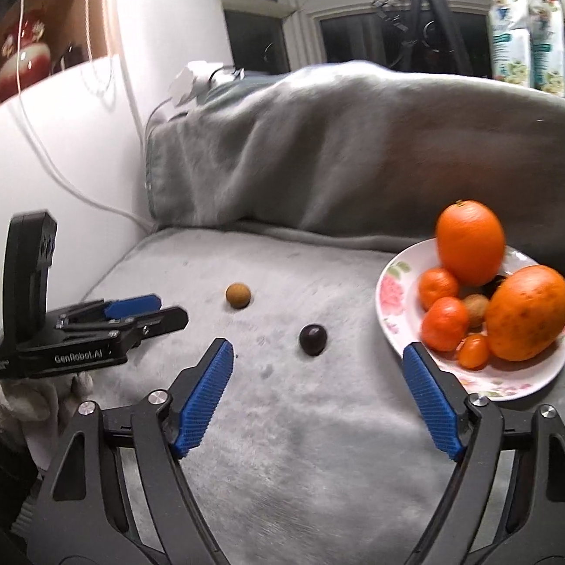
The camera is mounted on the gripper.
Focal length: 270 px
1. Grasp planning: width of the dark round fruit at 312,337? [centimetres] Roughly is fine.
Looks like 2 cm.
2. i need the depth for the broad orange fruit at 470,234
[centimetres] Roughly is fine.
Looks like 18 cm.
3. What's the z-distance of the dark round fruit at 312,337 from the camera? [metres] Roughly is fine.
The depth is 0.21 m.
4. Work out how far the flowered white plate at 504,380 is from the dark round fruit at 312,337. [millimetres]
Close to 148 mm.
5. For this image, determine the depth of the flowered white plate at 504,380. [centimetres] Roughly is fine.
Maybe 14 cm.
